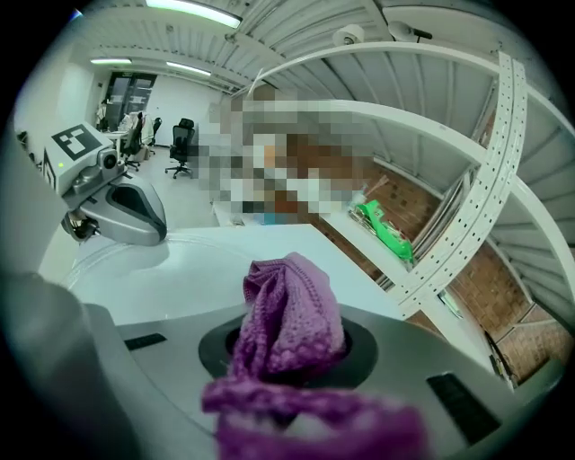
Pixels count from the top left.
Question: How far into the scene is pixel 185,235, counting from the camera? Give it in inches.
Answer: Looks like 6.0 inches.

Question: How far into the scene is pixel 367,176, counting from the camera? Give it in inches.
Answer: Looks like 37.4 inches.

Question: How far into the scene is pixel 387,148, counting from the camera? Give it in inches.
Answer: Looks like 24.1 inches.

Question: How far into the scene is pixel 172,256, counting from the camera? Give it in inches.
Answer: Looks like 4.8 inches.

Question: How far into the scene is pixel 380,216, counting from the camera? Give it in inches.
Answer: Looks like 17.6 inches.

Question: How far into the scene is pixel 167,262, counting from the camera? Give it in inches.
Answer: Looks like 4.4 inches.

